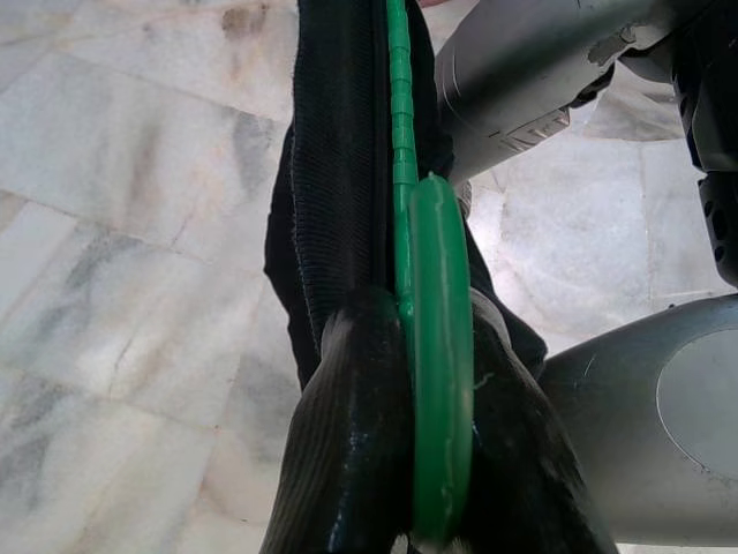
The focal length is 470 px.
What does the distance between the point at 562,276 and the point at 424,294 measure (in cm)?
87.4

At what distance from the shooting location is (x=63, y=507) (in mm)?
734

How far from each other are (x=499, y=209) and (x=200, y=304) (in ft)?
1.918

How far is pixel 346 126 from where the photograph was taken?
118mm

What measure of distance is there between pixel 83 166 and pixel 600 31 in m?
0.964

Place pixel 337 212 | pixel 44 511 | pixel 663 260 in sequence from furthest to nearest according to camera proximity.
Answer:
pixel 663 260
pixel 44 511
pixel 337 212

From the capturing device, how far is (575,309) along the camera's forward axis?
0.845 meters

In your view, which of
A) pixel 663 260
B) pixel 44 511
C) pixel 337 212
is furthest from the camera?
pixel 663 260

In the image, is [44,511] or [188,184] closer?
[44,511]

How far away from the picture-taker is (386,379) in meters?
0.061

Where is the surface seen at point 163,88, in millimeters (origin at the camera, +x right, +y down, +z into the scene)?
(-433, -386, 956)

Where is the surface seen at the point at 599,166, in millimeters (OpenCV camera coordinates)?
(454, -218, 930)

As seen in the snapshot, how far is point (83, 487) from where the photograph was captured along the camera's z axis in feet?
2.434

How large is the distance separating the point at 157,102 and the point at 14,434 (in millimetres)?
662

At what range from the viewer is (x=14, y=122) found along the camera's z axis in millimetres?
933

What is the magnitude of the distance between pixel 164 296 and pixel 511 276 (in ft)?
2.069

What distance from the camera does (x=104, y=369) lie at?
0.794 metres

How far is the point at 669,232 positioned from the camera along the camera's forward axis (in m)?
0.890

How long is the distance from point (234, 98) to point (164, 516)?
77.6 cm

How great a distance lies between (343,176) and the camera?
0.113 metres

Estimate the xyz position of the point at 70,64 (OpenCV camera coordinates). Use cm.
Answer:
(-63.6, -44.4, 97.2)

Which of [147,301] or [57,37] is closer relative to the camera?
[147,301]
